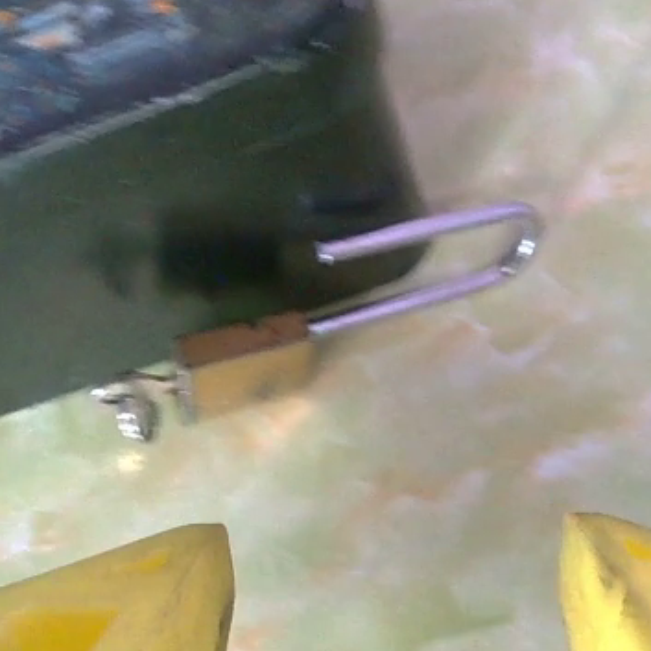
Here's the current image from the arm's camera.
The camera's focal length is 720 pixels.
the thin silver shackle at column 487, row 259 left-right relation to gripper - right
left-right and up-down from the tool axis to the Starry Night tin at column 47, row 71 - left 47 millimetres, up 56 millimetres
the padlock at column 244, row 364 lateral offset from the fingertips - left 28 millimetres
